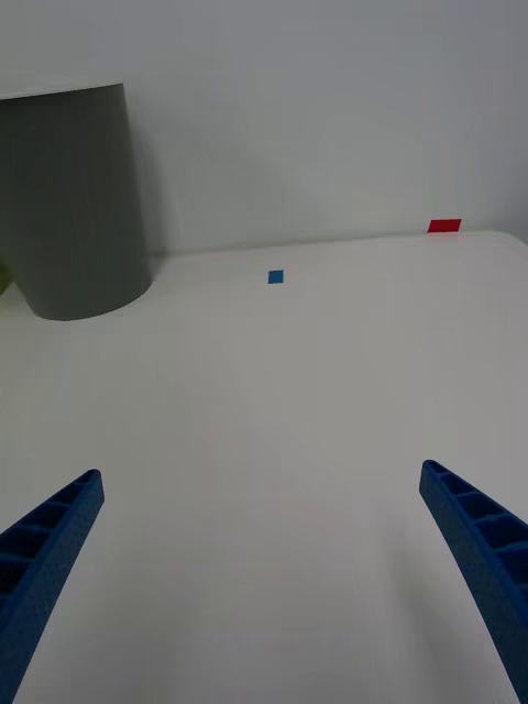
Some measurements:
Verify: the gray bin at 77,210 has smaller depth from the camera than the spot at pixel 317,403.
No
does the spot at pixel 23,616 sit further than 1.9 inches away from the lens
Yes
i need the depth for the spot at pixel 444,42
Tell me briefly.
In camera coordinates, the spot at pixel 444,42 has a depth of 0.482 metres.
